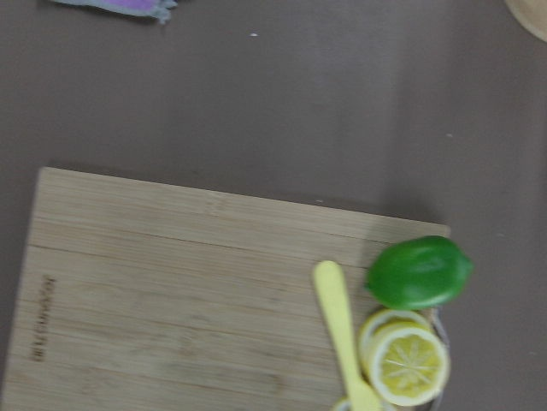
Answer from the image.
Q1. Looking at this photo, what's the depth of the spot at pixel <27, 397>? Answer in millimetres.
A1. 314 mm.

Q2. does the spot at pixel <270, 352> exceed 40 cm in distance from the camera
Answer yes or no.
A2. No.

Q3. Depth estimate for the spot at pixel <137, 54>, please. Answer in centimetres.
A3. 33.0 cm.

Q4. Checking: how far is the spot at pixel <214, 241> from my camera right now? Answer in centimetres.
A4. 31.2 cm.

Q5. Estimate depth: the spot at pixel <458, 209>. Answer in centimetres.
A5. 32.2 cm.

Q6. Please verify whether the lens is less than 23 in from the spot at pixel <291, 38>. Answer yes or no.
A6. Yes.

